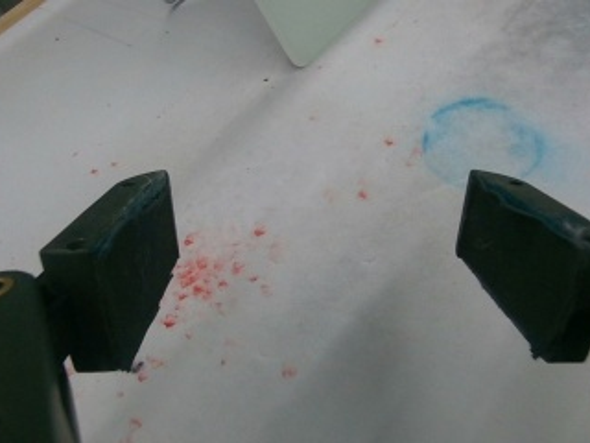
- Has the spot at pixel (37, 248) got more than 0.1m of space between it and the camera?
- Yep.
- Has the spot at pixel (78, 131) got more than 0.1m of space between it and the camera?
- Yep.
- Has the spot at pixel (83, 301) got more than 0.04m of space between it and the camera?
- Yep.
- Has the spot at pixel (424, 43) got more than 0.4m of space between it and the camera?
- Nope.
